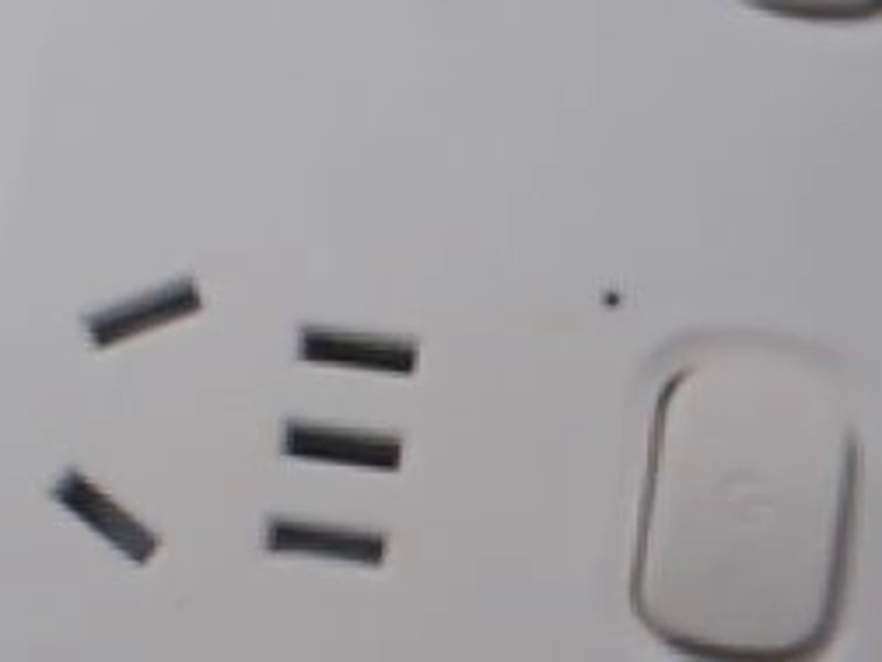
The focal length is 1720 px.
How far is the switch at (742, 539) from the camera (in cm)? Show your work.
Real size ≈ 1.9 cm
Opposite edges: (726, 655), (770, 347)
Size in the image = √((770 − 726)² + (655 − 347)²) = 311 px
Distance = focal length × real size / size in the image = 1720 × 1.9 / 311 = 10.5 cm
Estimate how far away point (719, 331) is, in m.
0.106
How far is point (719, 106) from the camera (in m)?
0.108
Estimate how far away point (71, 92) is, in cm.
11.1
